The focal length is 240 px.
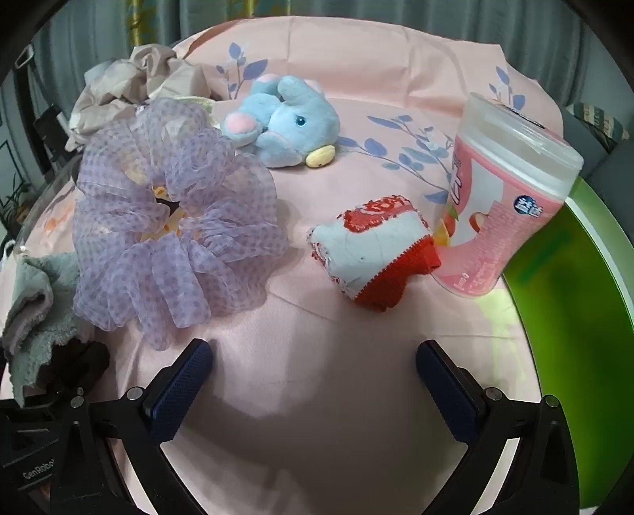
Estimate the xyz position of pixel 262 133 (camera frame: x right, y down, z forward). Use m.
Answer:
(-0.041, -0.108, 0.167)

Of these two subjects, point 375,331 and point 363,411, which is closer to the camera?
point 363,411

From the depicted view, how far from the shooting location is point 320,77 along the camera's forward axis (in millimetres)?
367

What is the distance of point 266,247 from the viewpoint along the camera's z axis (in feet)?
0.361

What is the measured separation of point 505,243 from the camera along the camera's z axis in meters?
0.091

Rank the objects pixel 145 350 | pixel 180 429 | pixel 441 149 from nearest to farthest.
pixel 180 429, pixel 145 350, pixel 441 149

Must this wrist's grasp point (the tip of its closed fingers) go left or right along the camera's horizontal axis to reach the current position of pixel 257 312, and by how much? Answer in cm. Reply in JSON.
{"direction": "left", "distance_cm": 3.0}

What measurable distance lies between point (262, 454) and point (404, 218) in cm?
12.6

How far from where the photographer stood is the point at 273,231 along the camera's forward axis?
0.368ft

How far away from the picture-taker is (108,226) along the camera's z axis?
0.078 meters

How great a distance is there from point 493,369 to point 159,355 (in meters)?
0.175

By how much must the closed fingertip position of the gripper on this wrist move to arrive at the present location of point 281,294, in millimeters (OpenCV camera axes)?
(-19, -24, -4)

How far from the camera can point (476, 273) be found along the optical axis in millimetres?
113

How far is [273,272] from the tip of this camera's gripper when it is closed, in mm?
43

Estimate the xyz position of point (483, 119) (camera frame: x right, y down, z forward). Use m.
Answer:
(0.065, -0.059, 0.064)

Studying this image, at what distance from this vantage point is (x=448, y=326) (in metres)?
0.115

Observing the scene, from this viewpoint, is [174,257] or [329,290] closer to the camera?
[174,257]

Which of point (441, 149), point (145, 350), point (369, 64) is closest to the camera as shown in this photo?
point (145, 350)

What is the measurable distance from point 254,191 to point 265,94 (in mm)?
135

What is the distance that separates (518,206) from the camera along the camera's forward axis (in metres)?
0.071

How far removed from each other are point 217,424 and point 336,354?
0.063 m

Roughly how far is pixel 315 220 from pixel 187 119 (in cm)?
10.2

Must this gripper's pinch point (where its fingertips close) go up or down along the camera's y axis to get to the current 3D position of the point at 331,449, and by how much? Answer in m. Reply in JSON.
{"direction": "down", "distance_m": 0.036}

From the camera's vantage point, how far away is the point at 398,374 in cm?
10.0

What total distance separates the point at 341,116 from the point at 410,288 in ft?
0.932

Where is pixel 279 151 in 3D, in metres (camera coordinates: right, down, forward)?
(-0.028, -0.092, 0.172)

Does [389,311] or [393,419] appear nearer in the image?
[393,419]
